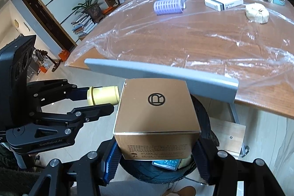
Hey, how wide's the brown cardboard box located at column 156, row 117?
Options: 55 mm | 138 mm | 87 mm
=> 55 mm
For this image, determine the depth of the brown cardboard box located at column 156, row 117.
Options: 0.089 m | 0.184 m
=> 0.089 m
